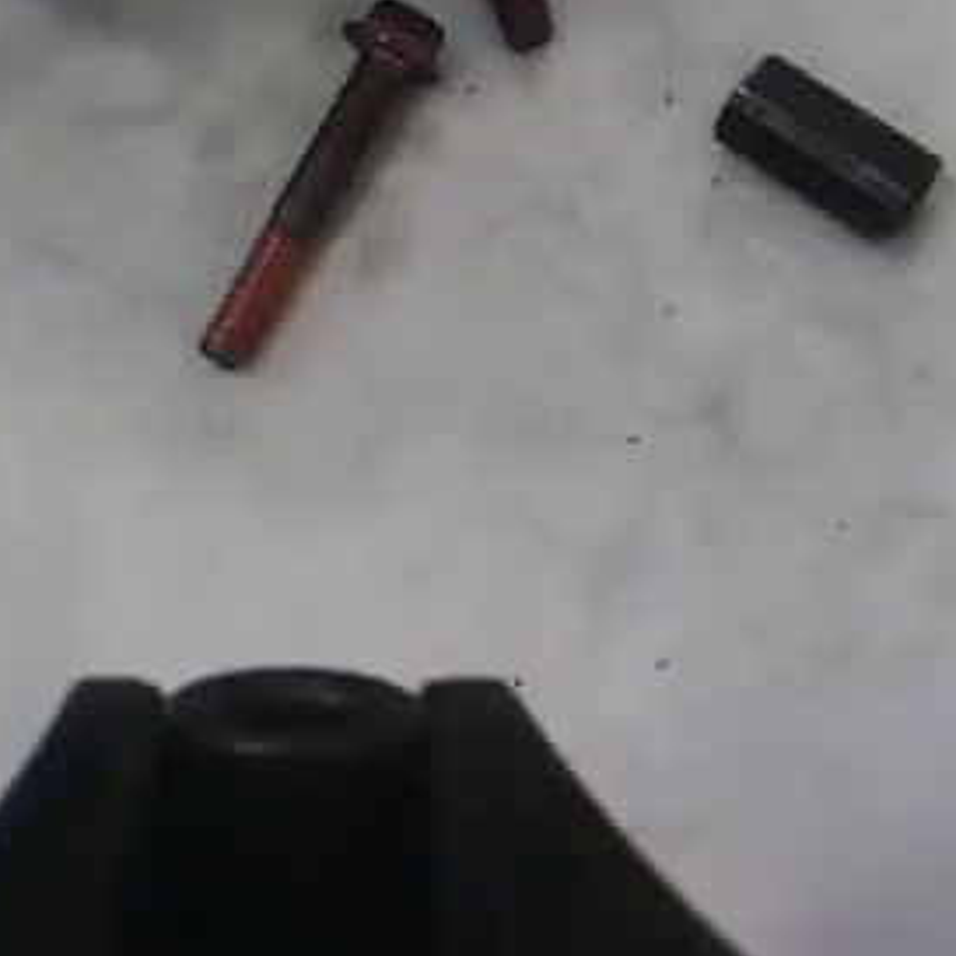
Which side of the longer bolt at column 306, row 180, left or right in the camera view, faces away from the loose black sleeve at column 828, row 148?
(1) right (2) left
2
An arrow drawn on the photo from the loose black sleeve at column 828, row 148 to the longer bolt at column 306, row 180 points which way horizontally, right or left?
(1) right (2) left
2
